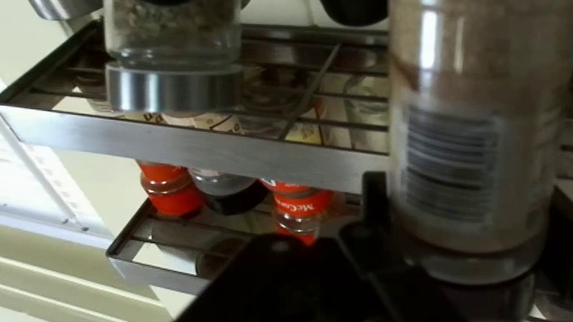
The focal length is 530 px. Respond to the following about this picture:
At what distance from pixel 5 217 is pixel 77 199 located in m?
0.20

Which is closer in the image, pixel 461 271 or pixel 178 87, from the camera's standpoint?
pixel 461 271

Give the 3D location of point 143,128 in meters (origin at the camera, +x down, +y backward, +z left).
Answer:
(-0.015, -0.240, 0.061)

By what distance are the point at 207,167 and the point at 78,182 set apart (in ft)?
0.82

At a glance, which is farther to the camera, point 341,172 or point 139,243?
point 139,243

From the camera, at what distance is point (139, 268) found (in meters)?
0.36

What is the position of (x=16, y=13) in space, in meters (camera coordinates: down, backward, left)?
(-0.085, -0.324, 0.153)

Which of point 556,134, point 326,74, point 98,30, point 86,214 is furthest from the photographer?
point 86,214

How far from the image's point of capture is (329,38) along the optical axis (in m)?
0.27

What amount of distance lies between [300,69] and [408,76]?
0.512 ft

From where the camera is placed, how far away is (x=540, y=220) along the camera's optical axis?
0.404ft

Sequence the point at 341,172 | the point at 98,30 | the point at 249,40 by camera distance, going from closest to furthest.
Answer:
the point at 341,172, the point at 249,40, the point at 98,30

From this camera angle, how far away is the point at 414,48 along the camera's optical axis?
104 mm

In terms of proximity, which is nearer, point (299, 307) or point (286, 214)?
point (299, 307)

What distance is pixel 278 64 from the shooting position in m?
0.27

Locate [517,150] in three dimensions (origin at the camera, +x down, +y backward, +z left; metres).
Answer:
(-0.002, -0.108, -0.050)

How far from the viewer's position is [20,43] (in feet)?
1.13

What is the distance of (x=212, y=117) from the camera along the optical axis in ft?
0.80

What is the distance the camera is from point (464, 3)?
92mm

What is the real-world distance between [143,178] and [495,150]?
0.28 meters

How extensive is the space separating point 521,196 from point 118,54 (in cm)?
13.0

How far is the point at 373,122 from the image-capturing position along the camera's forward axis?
0.22m

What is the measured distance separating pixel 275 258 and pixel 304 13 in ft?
0.60
